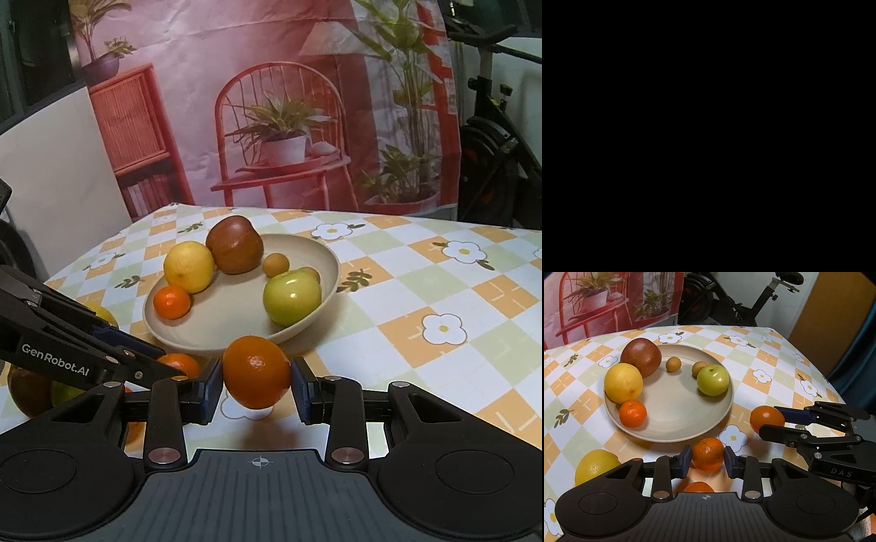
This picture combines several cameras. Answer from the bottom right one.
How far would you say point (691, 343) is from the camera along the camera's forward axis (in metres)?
0.331

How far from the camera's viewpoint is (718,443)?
0.160 metres

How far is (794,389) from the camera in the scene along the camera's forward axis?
300 millimetres

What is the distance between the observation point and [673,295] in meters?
0.897

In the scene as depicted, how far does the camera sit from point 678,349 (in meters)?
0.277

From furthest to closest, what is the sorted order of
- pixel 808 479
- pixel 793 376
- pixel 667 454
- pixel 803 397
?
1. pixel 793 376
2. pixel 803 397
3. pixel 667 454
4. pixel 808 479

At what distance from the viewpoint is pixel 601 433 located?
17.7 cm

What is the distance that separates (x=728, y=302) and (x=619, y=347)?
0.850 metres

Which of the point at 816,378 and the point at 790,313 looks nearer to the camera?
the point at 816,378

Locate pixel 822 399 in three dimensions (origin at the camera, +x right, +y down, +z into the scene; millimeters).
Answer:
(285, -33, 305)

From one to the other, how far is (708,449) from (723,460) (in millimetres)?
22

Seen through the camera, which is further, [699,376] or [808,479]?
[699,376]

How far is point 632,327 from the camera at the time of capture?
794 millimetres

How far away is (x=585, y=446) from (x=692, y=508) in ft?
0.632

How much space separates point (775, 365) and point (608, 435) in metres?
0.371

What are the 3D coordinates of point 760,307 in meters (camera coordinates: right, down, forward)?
(0.381, -0.744, 0.863)

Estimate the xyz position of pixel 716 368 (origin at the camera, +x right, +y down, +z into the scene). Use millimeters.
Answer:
(14, -63, 219)

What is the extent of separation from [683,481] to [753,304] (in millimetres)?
1432

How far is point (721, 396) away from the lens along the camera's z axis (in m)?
0.233

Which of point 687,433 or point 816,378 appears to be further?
point 816,378

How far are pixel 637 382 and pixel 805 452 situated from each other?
0.662ft

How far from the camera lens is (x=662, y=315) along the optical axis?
0.968 metres

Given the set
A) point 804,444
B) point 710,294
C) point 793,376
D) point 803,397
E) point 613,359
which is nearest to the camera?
point 804,444
